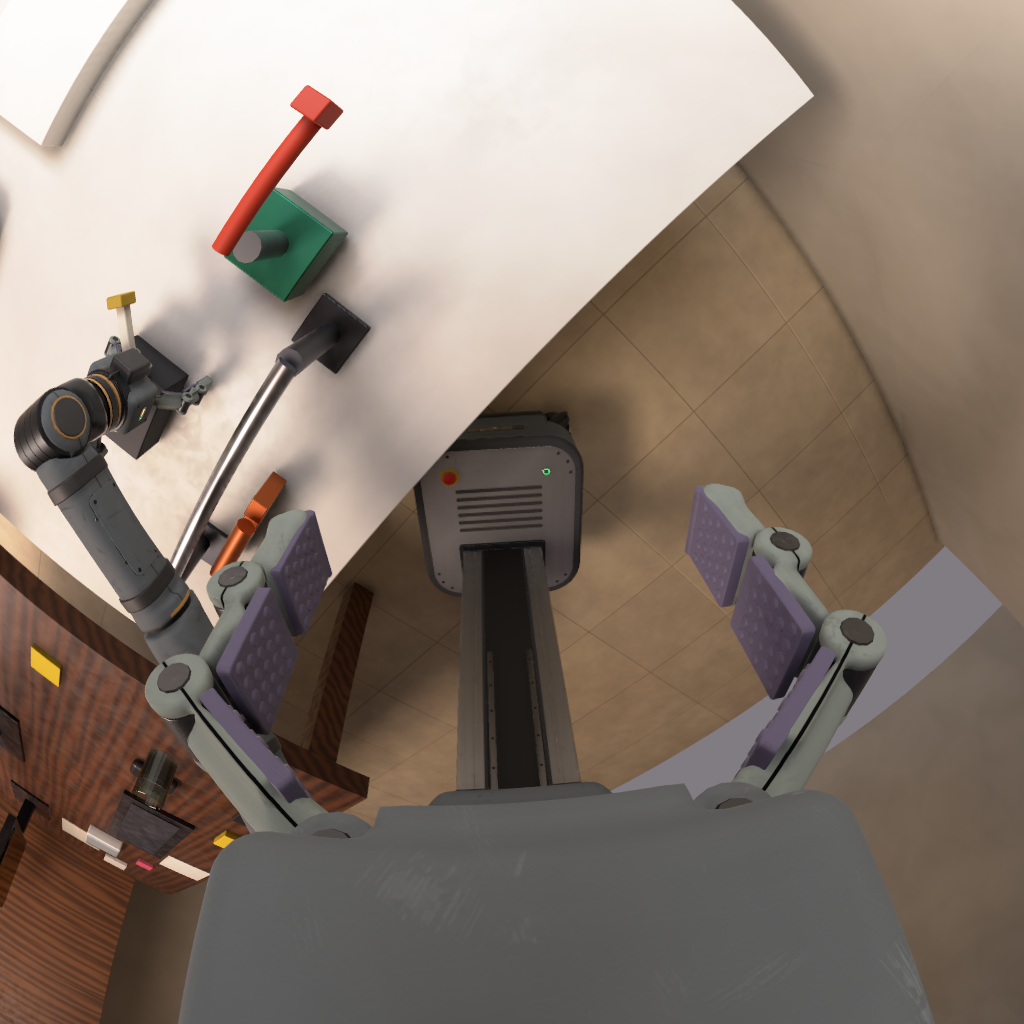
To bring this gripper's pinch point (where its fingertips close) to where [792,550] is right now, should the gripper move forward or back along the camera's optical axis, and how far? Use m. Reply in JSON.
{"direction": "back", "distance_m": 0.036}

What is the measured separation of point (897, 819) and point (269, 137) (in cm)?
374.8

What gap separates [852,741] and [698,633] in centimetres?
193.0

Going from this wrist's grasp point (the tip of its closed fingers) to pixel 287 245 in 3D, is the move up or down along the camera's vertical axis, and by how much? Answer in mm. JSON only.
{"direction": "up", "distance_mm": 270}

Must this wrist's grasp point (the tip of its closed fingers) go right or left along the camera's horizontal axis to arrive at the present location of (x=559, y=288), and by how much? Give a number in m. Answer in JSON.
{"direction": "right", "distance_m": 0.054}

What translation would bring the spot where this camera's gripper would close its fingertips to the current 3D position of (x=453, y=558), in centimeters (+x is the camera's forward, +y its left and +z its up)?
(116.4, 15.2, -11.7)

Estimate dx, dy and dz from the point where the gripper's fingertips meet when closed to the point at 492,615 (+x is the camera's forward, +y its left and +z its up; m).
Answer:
(0.924, 0.041, -0.218)

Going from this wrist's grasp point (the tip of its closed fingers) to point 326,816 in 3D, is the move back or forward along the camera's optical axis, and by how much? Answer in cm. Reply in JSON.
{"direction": "back", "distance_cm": 8.3}

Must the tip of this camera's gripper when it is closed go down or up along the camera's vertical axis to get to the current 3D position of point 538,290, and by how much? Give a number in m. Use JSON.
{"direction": "up", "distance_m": 0.251}

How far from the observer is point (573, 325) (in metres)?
1.246

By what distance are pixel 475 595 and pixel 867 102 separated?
125.7 cm

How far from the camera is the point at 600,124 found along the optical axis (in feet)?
1.378

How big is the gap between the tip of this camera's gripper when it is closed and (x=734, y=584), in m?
0.063

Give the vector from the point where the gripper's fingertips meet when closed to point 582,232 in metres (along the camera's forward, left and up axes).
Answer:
(0.346, -0.078, 0.310)

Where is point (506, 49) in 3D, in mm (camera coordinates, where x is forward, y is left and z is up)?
(370, 6, 489)

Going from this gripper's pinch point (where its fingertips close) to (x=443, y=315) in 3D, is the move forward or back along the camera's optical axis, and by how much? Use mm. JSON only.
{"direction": "forward", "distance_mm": 388}

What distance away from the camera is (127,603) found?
379mm

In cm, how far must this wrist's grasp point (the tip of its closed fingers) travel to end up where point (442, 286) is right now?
45.5

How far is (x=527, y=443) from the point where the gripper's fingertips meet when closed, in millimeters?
1023

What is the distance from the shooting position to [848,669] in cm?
7.7
